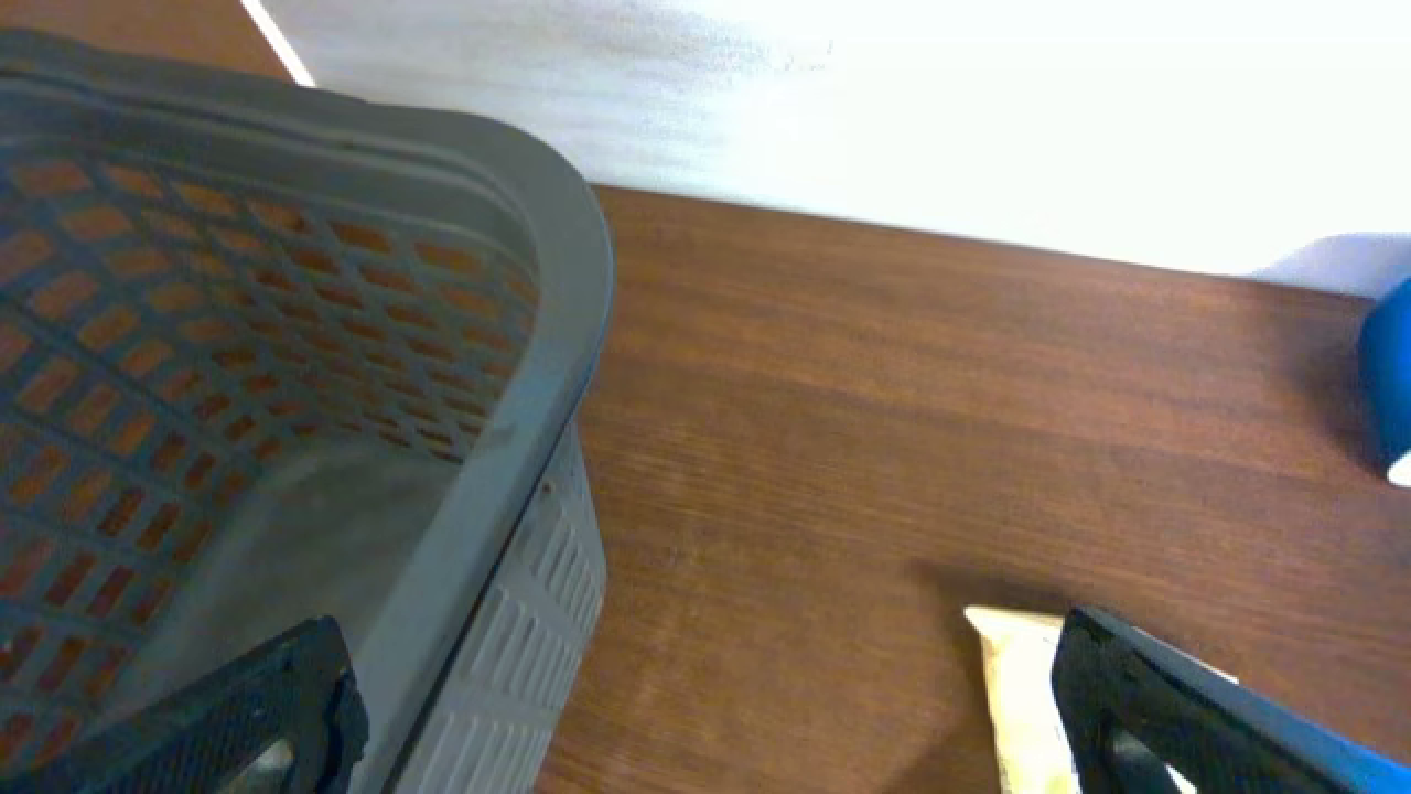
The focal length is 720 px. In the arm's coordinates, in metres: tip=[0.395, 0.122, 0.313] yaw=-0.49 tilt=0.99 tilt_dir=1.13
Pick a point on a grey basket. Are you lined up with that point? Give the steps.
Grey basket: pixel (305, 263)
Going straight down, the gripper lands at: (750, 773)
Gap right in the picture: about -0.173 m
Gap up in the picture: about 0.173 m
Picture right, in the arm's axes = (cos(yaw), sin(yaw)) = (cos(-0.49), sin(-0.49)) = (0.882, -0.471)
Picture up, in the arm's axes = (-sin(yaw), cos(yaw)) = (0.471, 0.882)
Move = gap right * picture right + gap up * picture up = -0.173 * (0.882, -0.471) + 0.173 * (0.471, 0.882) = (-0.071, 0.234) m
Goal = tip + move = (0.395, 0.122) + (-0.071, 0.234) = (0.324, 0.356) m
Distance to move = sqrt((-0.071)^2 + 0.234^2) = 0.245 m
Lined up (within 0.02 m)? 0.245 >= 0.02, so no
